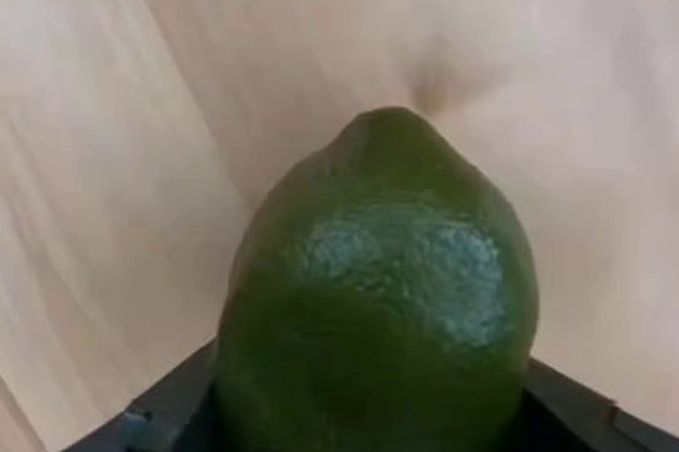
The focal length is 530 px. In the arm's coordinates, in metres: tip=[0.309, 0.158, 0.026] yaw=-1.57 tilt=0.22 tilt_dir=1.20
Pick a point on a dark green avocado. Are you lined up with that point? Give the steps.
Dark green avocado: at (376, 333)
Going straight down, the gripper lands at: (358, 366)
Gap right in the image ≈ 0.005 m
Gap up in the image ≈ 0.021 m
Image right, in the arm's axes = (cos(yaw), sin(yaw)) = (cos(-1.57), sin(-1.57)) = (0.001, -1.000)
Image up, in the arm's axes = (-sin(yaw), cos(yaw)) = (1.000, 0.001)
Move = gap right × image right + gap up × image up = 0.005 × (0.001, -1.000) + 0.021 × (1.000, 0.001) = (0.021, -0.005) m
Goal = tip + move = (0.309, 0.158) + (0.021, -0.005) = (0.330, 0.153) m
Length of the move = √(0.021² + (-0.005)²) = 0.022 m
Lined up (within 0.02 m)? 0.022 ≥ 0.02, so no
